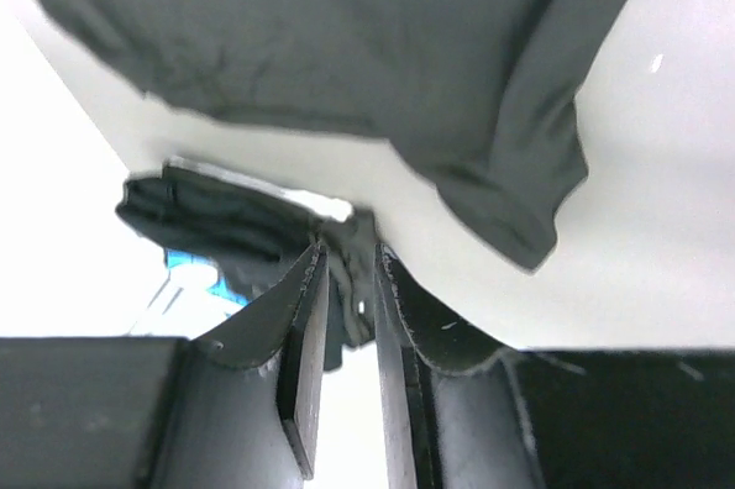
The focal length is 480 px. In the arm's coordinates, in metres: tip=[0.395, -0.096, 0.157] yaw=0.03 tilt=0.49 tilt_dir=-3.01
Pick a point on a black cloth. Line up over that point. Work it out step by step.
Black cloth: at (436, 26)
Going straight down, the gripper lands at: (489, 29)
Error right in the image ≈ -0.025 m
Error up in the image ≈ -0.005 m
Image right, in the arm's axes = (cos(yaw), sin(yaw)) = (cos(0.03), sin(0.03)) = (1.000, 0.030)
Image up, in the arm's axes = (-sin(yaw), cos(yaw)) = (-0.030, 1.000)
Move = error right × image right + error up × image up = -0.025 × (1.000, 0.030) + (-0.005) × (-0.030, 1.000) = (-0.025, -0.006) m
Target = tip + move = (0.395, -0.096) + (-0.025, -0.006) = (0.370, -0.102) m
Distance to move = √((-0.025)² + (-0.006)²) = 0.026 m
Lined up before the move (within 0.02 m)? 0.026 ≥ 0.02, so no
